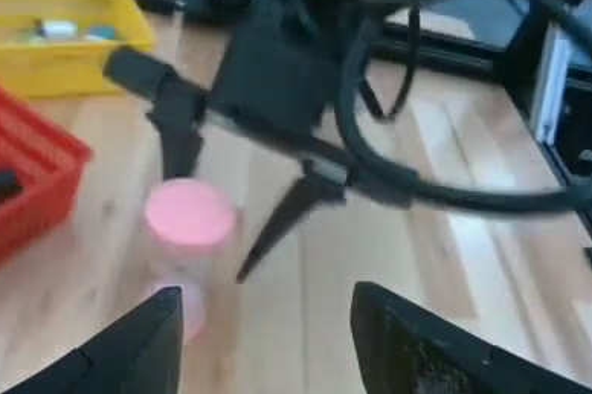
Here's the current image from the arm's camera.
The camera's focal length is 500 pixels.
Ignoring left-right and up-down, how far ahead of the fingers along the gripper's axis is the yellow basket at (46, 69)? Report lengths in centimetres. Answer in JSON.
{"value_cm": 33.5}
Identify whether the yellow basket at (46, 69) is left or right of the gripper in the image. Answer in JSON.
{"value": "left"}
